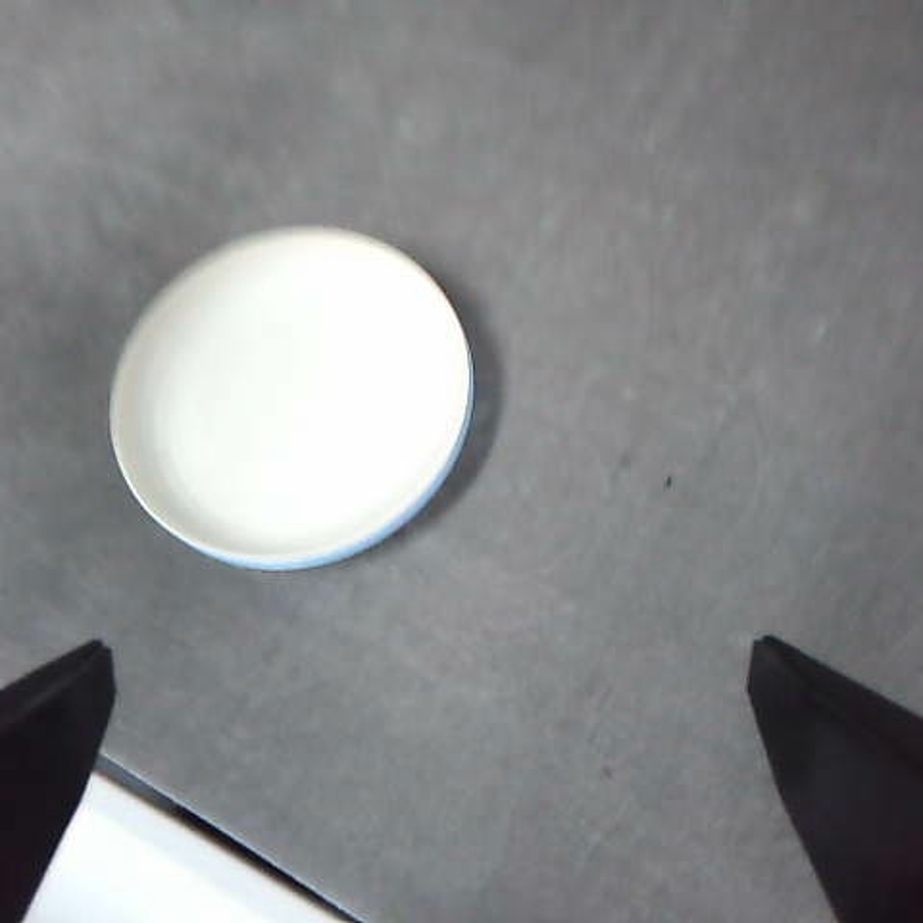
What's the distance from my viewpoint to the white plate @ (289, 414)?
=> 49.7 centimeters
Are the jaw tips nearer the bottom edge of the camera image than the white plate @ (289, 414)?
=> yes
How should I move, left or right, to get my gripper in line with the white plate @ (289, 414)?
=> left
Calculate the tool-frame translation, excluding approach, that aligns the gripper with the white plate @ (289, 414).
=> left 8.1 centimeters, down 8.4 centimeters
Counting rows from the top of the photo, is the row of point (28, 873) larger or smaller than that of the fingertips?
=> larger
